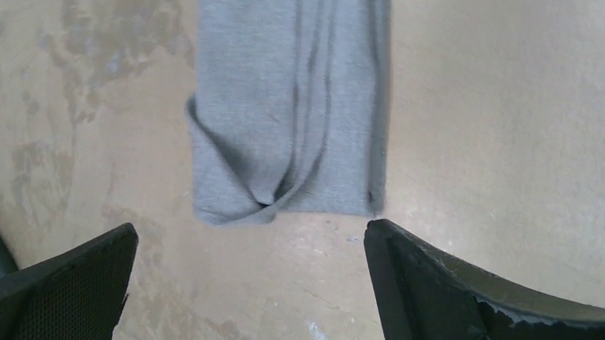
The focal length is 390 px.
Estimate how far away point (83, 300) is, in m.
0.096
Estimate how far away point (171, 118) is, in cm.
33.7
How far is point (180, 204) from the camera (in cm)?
34.6
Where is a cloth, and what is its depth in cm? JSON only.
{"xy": [288, 102], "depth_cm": 28.1}
